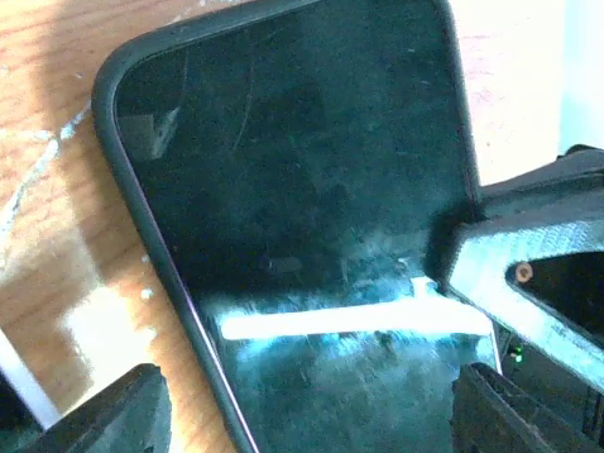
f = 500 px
Q1. Advance the TCP 3 cm along its approach direction: would it remain short of the black phone case at [169, 37]? (Y/N)
A1. N

Q2. Across and up/down, how far is the black phone case at [169, 37] from where the TCP is pointing?
A2. 2.5 cm left and 6.3 cm up, roughly.

